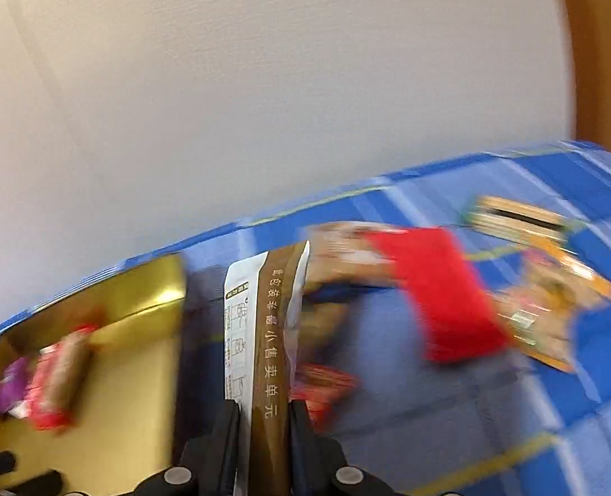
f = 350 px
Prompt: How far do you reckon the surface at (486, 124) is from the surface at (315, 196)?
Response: Best guess: 297 mm.

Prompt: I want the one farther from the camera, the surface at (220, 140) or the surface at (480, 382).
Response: It's the surface at (220, 140).

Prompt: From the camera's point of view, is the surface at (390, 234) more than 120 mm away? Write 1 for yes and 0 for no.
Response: 1

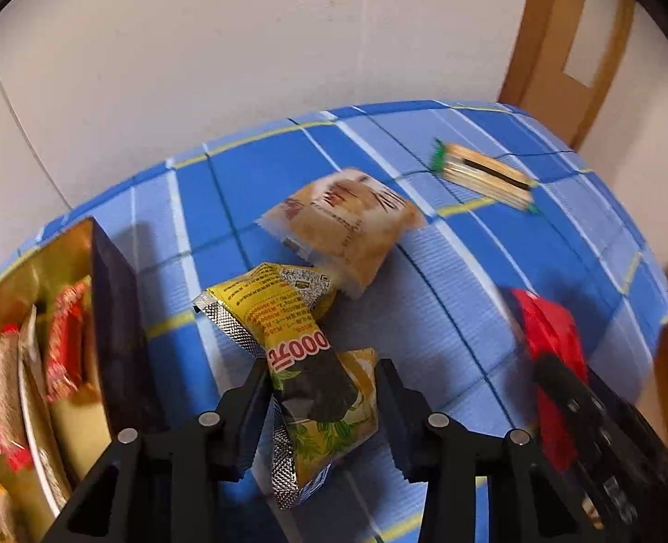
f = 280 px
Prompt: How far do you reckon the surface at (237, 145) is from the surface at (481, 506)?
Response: Best guess: 333 mm.

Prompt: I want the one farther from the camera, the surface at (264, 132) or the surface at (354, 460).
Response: It's the surface at (264, 132).

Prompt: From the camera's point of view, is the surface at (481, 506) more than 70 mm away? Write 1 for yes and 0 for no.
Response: 1

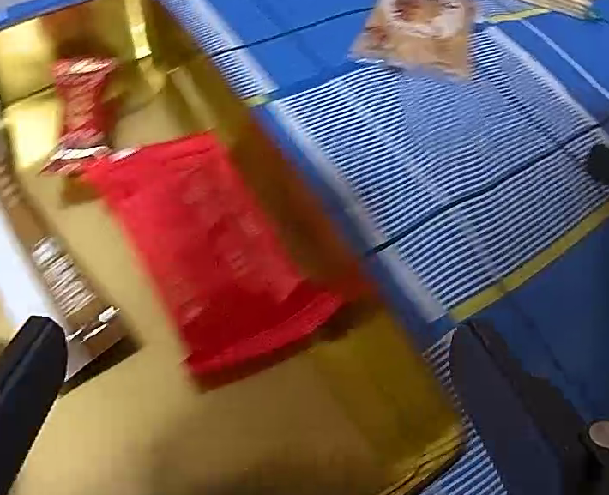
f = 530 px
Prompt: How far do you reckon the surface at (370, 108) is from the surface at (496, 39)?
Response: Best guess: 128 mm.

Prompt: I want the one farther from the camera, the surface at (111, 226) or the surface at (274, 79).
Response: It's the surface at (274, 79).

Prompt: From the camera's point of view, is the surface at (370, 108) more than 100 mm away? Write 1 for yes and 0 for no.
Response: 1

